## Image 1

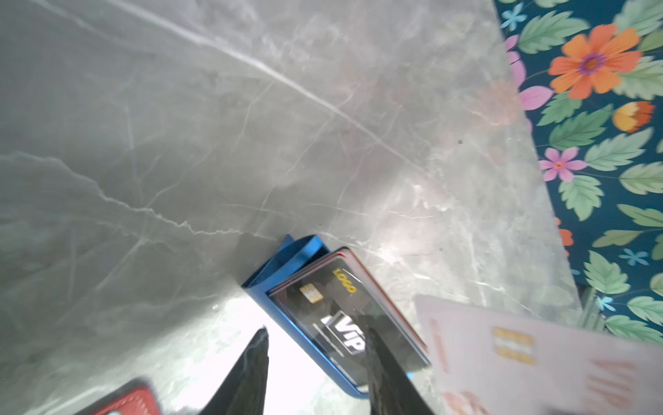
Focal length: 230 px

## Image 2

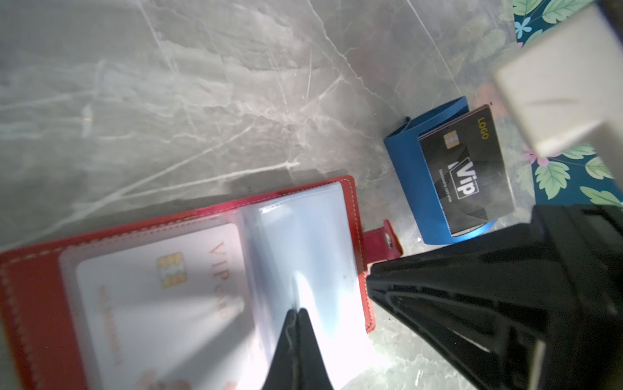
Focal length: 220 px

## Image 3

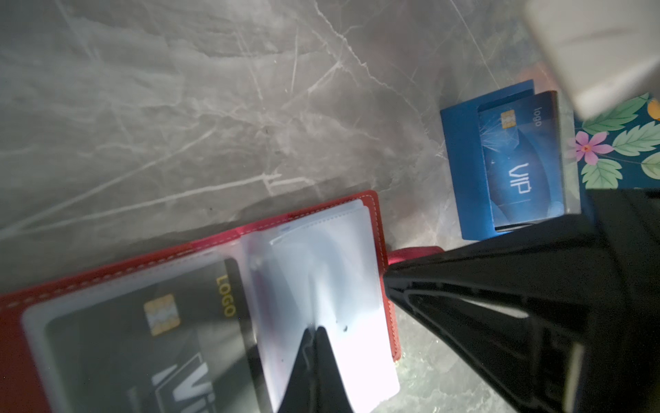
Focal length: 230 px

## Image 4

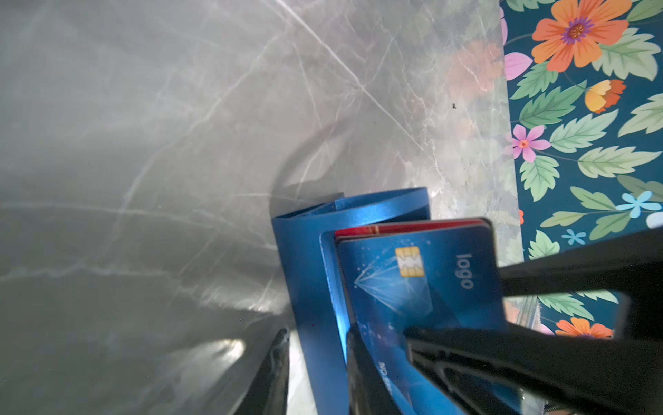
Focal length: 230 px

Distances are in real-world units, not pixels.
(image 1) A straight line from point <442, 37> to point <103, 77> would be 332 mm long.
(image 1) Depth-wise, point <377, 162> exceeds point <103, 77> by 87 mm.
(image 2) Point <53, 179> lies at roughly 74 mm from the camera.
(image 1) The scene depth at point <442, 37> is 281 mm.
